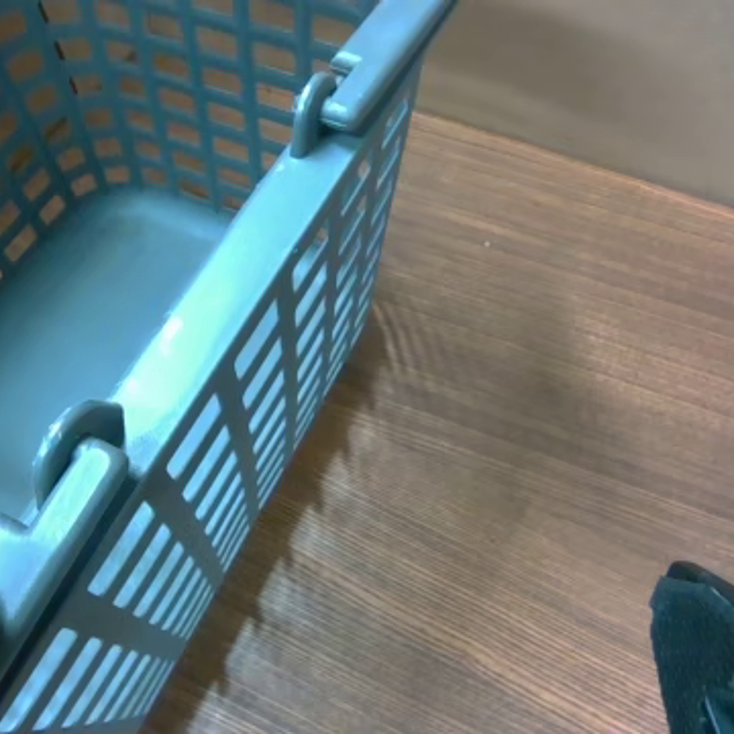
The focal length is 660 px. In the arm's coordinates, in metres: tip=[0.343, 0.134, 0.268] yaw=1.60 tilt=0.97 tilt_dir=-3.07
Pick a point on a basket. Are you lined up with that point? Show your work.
Basket: pixel (98, 164)
Spot straight below the gripper: (348, 700)
Error right in the image ≈ -0.172 m
Error up in the image ≈ 0.340 m
Image right, in the arm's axes = (cos(yaw), sin(yaw)) = (cos(1.60), sin(1.60)) = (-0.029, 1.000)
Image up, in the arm's axes = (-sin(yaw), cos(yaw)) = (-1.000, -0.029)
Move = error right × image right + error up × image up = -0.172 × (-0.029, 1.000) + 0.340 × (-1.000, -0.029) = (-0.335, -0.182) m
New position = tip + move = (0.343, 0.134) + (-0.335, -0.182) = (0.008, -0.048) m
Distance to move = √((-0.335)² + (-0.182)²) = 0.381 m
Lined up (within 0.02 m)? 0.381 ≥ 0.02, so no
